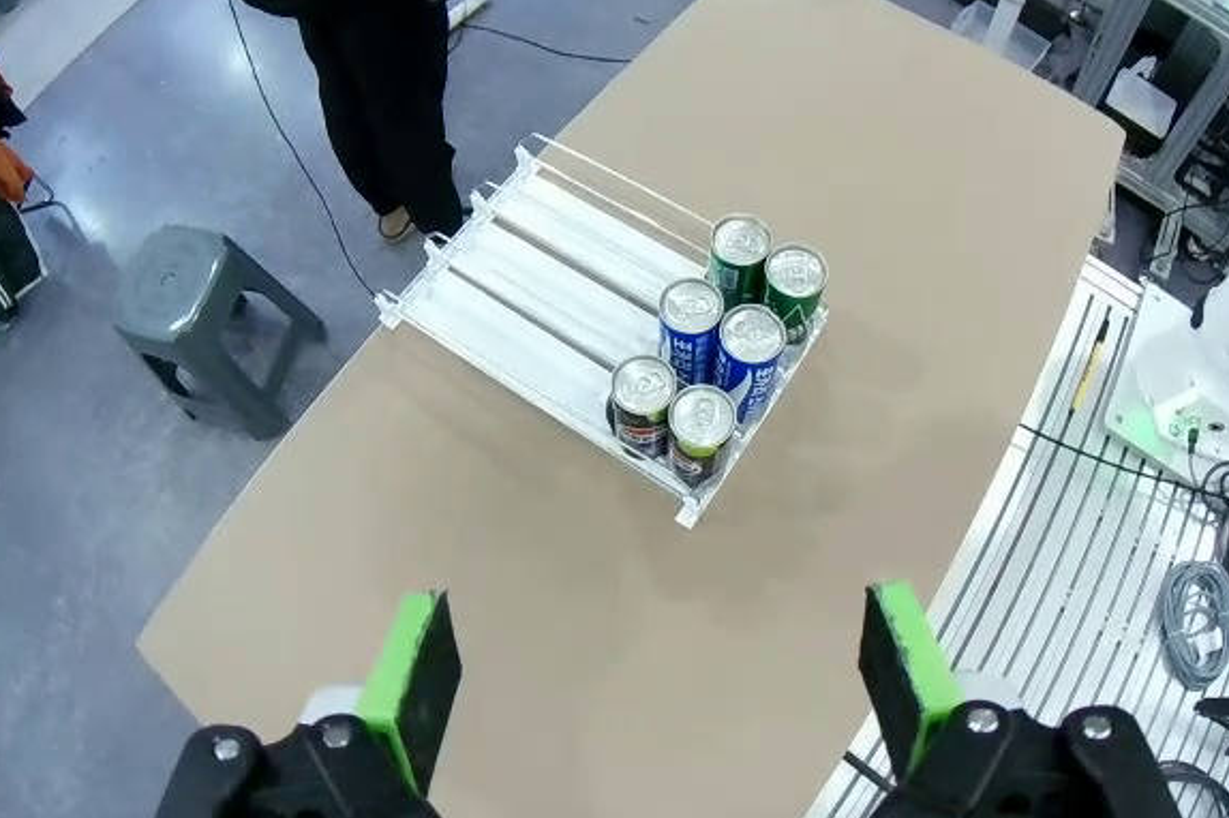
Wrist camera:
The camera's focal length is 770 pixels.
Where the blue beverage can seen at (750, 332) currently is, that's where the black-grey can seen at (797, 270) should go; what's the move in the camera's left/right, up/down and forward/back directions? 4.2 cm to the left, 5.1 cm down, 2.5 cm back
Estimate the width of the black-grey can seen at (797, 270): is it below 10 cm? yes
From the dark can seen at (703, 410), in which camera directions and by how much does the black-grey can seen at (797, 270) lie? Left/right, up/down, forward/back please. 7.9 cm to the right, 11.0 cm up, 3.4 cm forward
